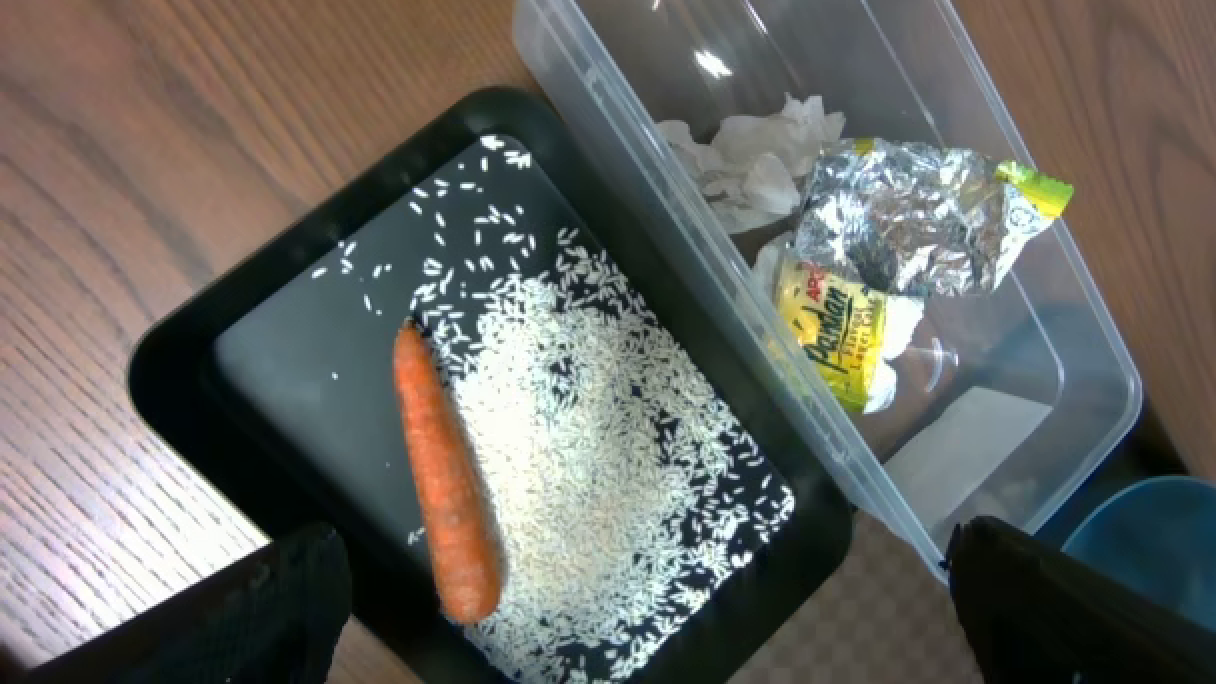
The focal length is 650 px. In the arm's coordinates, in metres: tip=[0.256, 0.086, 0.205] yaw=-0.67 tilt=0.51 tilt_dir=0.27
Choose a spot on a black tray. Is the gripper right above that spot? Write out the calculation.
Black tray: at (203, 391)
Where the gripper would land: (494, 376)
Offset right in the picture ~ -0.117 m
Offset up in the picture ~ -0.004 m
Picture right, in the arm's axes = (cos(yaw), sin(yaw)) = (cos(-0.67), sin(-0.67)) = (0.784, -0.621)
Picture up, in the arm's axes = (-sin(yaw), cos(yaw)) = (0.621, 0.784)
Move = offset right * picture right + offset up * picture up = -0.117 * (0.784, -0.621) + (-0.004) * (0.621, 0.784) = (-0.094, 0.070) m
Target = tip + move = (0.256, 0.086) + (-0.094, 0.070) = (0.162, 0.156) m
Length of the move = sqrt((-0.094)**2 + 0.070**2) = 0.117 m
Lined up (within 0.02 m)? 0.117 >= 0.02, so no
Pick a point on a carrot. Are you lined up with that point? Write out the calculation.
Carrot: at (451, 501)
Where the gripper would land: (494, 376)
Offset right in the picture ~ -0.020 m
Offset up in the picture ~ -0.050 m
Picture right, in the arm's axes = (cos(yaw), sin(yaw)) = (cos(-0.67), sin(-0.67)) = (0.784, -0.621)
Picture up, in the arm's axes = (-sin(yaw), cos(yaw)) = (0.621, 0.784)
Move = offset right * picture right + offset up * picture up = -0.020 * (0.784, -0.621) + (-0.050) * (0.621, 0.784) = (-0.047, -0.027) m
Target = tip + move = (0.256, 0.086) + (-0.047, -0.027) = (0.209, 0.059) m
Length of the move = sqrt((-0.047)**2 + (-0.027)**2) = 0.054 m
Lined up (within 0.02 m)? 0.054 >= 0.02, so no
